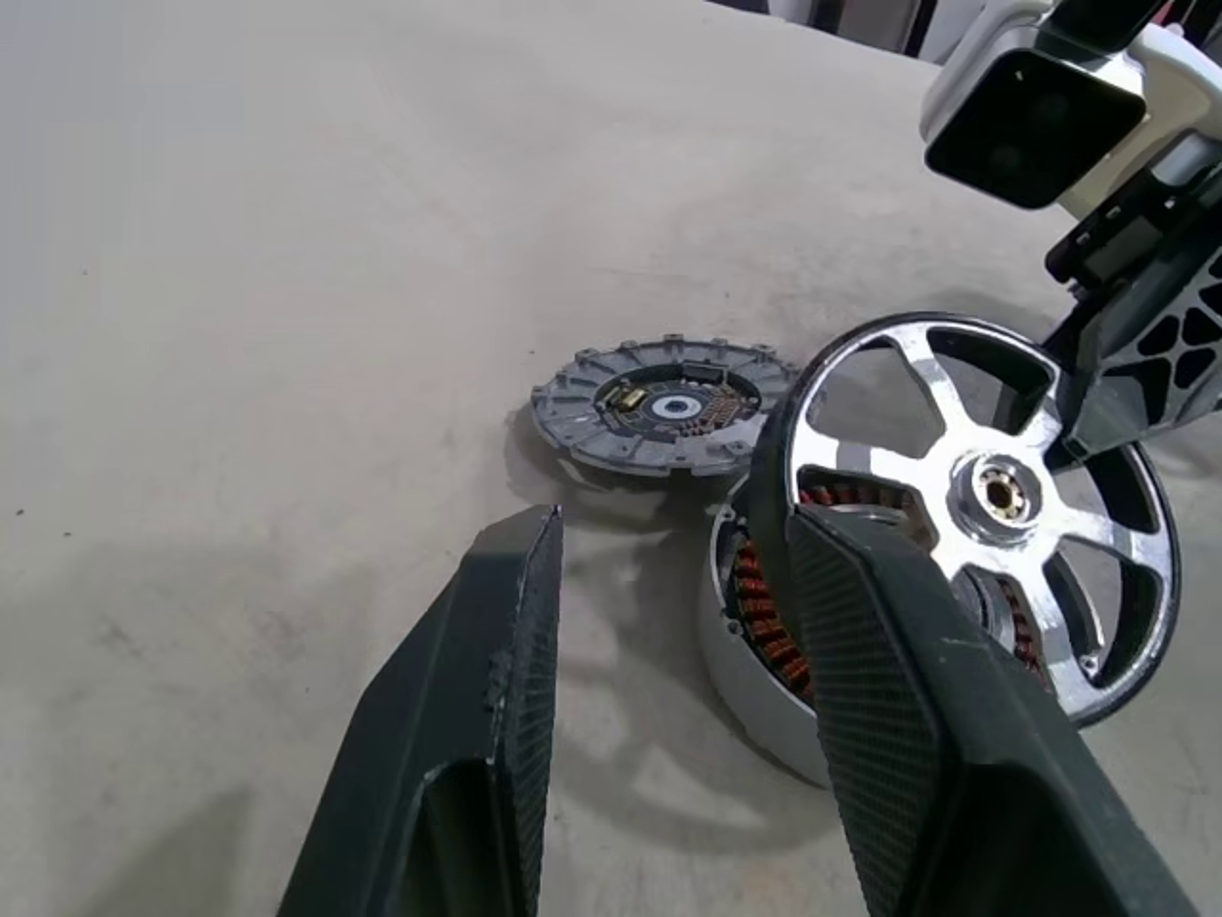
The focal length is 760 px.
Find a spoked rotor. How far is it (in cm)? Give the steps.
Location: (995, 520)
Edges: (780, 409), (1177, 587)
Size in the image = sqrt((1177 - 780)**2 + (587 - 409)**2) = 435 px
True size ~ 8.3 cm
Distance = focal length * true size / size in the image = 760 * 8.3 / 435 = 14.5 cm
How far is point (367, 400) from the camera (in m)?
0.239
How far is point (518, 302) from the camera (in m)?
0.284
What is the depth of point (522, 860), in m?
0.067
